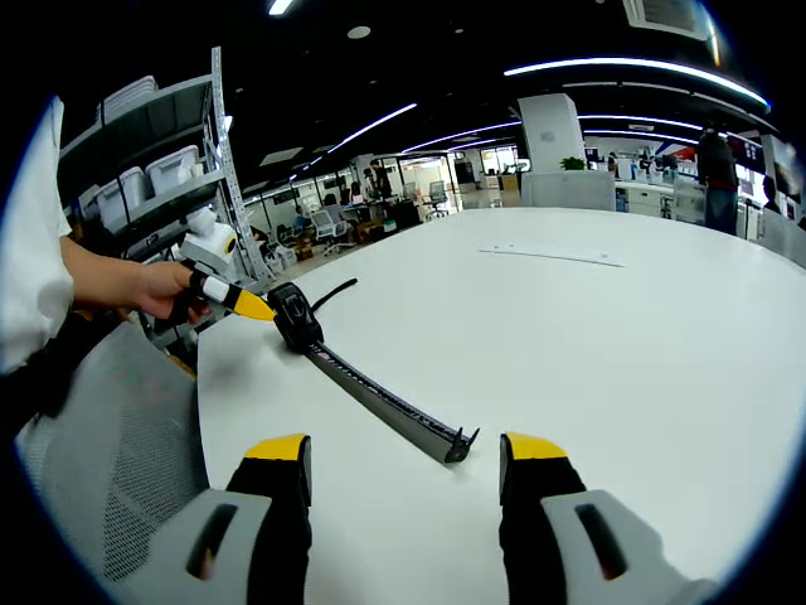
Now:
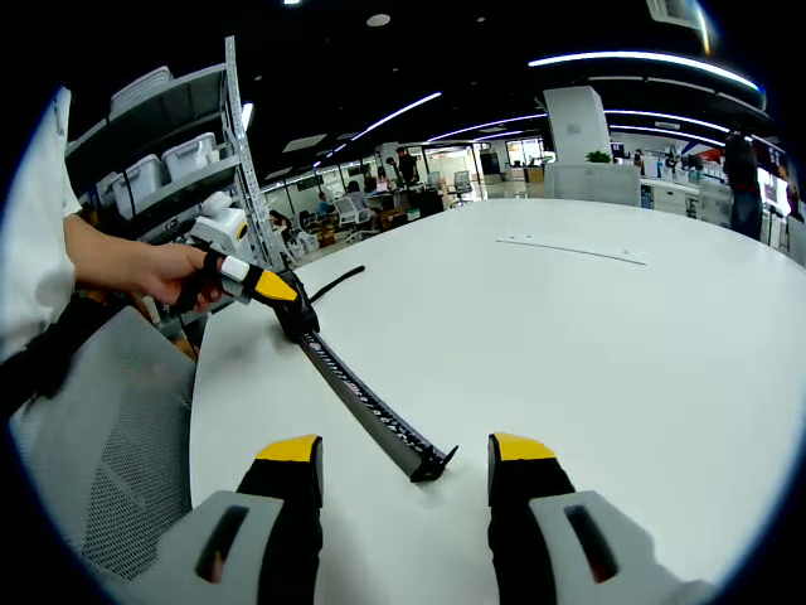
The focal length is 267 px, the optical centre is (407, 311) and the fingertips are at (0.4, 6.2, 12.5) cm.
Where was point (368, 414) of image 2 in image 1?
[393, 414]
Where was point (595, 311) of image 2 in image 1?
[580, 312]
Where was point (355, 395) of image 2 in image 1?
[378, 399]
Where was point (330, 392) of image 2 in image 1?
[350, 399]
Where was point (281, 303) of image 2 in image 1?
[280, 316]
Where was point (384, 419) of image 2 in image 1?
[410, 416]
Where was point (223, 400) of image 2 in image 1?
[232, 411]
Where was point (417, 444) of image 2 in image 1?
[445, 432]
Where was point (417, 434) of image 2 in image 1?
[442, 425]
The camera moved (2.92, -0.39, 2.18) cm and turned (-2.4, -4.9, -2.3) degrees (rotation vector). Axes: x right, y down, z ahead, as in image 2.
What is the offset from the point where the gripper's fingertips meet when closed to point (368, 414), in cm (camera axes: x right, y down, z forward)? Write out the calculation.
Match in image 1: (393, 414)
Lens distortion: small
Without the rotation = (393, 414) rotated by (2.4, 4.9, 2.3) degrees = (412, 401)
Parallax in x = 412 - 368 = 44 px
Pixels from centre = 412 - 407 = 5 px
Depth = (focal length * move right - pixels from centre * move ahead) / parallax = (267 * 2.92 - 5 * 2.18) / 44 = (779.64 - 10.9) / 44 = 768.74 / 44 = 17.5 cm
Right of the camera ≈ -2.7 cm
Down from the camera ≈ 7.1 cm
From the fingertips = (right, down, depth) - fingertips = (-2.7, 7.1, 17.5) - (0.4, 6.2, 12.5) = (-3.1, 0.9, 5.0) cm
Would the fingertips close on that exact spot? no
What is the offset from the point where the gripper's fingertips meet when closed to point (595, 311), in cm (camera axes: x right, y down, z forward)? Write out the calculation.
Match in image 1: (580, 312)
Lens distortion: too large to triangulate
Depth ≈ 22.5 cm
Right of the camera ≈ 19.2 cm
Down from the camera ≈ 0.0 cm
From the fingertips = (right, down, depth) - fingertips = (19.2, 0.0, 22.5) - (0.4, 6.2, 12.5) = (18.8, -6.2, 10.0) cm
Would the fingertips close on that exact spot? no
